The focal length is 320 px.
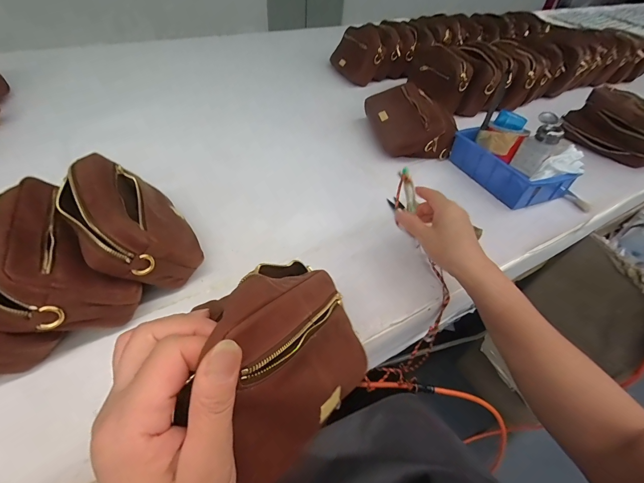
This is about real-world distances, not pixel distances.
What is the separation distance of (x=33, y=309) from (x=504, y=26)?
4.861ft

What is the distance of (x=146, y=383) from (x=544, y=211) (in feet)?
2.148

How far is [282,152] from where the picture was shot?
640 millimetres

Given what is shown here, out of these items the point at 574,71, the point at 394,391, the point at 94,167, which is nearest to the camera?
the point at 94,167

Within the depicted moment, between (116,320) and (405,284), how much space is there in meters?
0.367

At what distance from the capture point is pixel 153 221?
1.223 ft

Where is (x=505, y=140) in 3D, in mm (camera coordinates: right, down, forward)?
(344, -189, 594)

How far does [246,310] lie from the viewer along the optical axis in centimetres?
18.0

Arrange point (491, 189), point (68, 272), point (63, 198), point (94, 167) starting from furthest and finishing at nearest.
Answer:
point (491, 189) > point (94, 167) > point (63, 198) > point (68, 272)

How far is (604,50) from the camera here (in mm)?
1053

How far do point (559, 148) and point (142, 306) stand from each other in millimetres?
702

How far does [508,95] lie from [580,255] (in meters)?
0.551

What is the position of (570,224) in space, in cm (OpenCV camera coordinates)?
(45.1, -3.0, 57.4)

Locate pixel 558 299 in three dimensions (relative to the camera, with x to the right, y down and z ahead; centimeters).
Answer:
(52.9, 13.0, 70.7)

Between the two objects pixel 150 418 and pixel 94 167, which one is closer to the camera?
pixel 150 418

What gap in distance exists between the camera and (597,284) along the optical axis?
0.634 m

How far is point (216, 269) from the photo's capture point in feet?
1.431

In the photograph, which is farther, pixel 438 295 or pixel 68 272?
pixel 438 295

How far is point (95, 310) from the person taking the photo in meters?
0.327

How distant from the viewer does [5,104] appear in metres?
0.731

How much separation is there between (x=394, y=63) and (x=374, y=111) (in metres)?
0.385

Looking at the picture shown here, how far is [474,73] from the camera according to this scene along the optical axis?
2.650 feet

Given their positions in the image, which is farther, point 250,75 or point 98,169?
point 250,75
